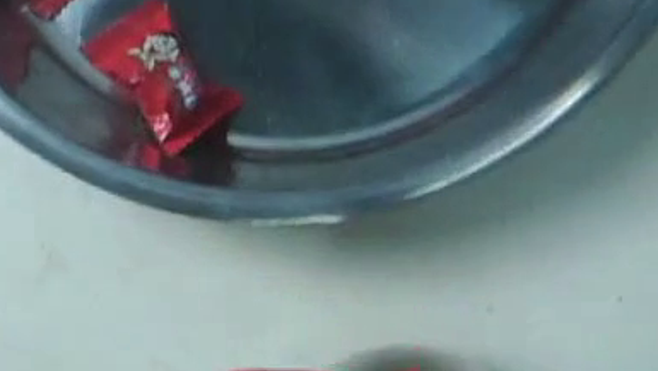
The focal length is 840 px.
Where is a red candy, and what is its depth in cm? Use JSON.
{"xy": [142, 52], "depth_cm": 24.2}
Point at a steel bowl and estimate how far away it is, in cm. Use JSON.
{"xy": [404, 31], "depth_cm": 25.0}
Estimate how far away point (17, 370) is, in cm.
26.2
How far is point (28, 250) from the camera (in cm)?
25.9
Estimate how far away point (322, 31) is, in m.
0.25
